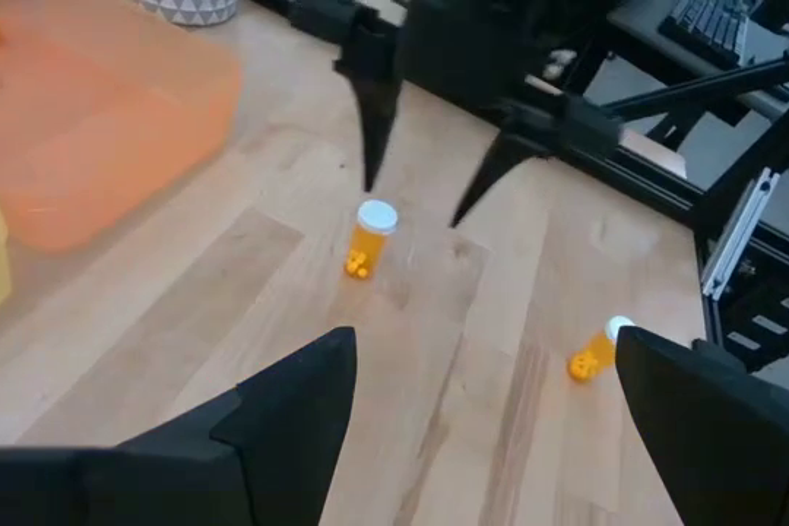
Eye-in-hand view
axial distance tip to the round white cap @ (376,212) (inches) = 8
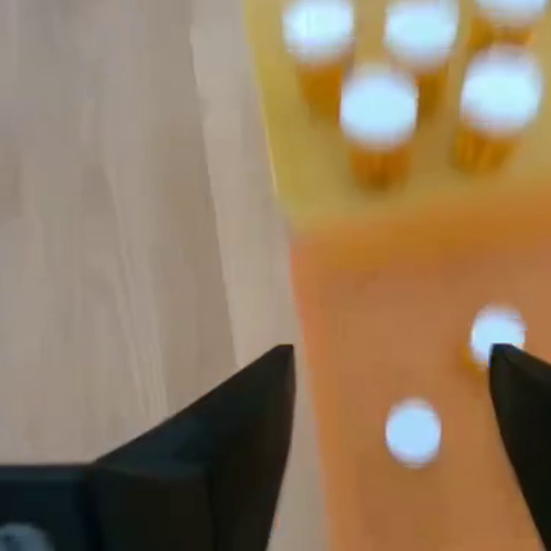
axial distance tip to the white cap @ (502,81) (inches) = 8
